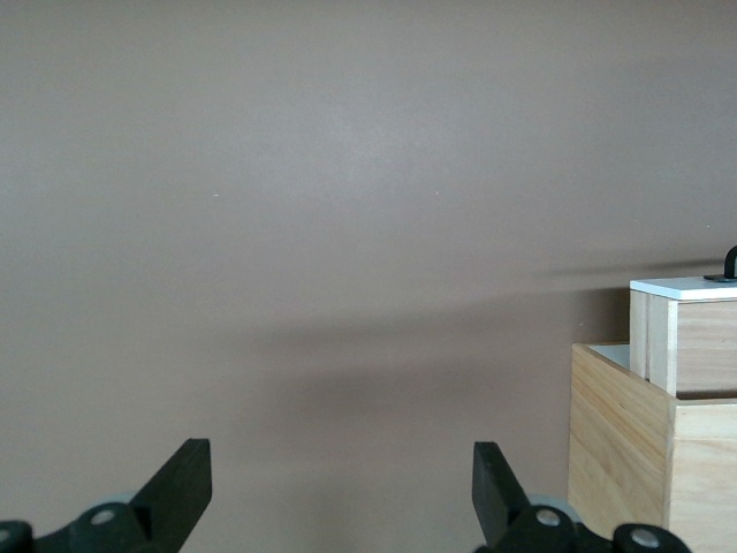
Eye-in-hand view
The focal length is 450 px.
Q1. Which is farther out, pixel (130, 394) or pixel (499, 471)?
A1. pixel (130, 394)

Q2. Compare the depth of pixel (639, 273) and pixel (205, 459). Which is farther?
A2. pixel (639, 273)

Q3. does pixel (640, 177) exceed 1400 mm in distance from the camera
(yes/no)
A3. no

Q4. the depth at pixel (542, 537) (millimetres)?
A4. 97 mm

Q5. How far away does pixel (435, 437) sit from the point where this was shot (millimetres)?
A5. 604 mm

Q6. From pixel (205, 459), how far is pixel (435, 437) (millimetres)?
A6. 501 mm

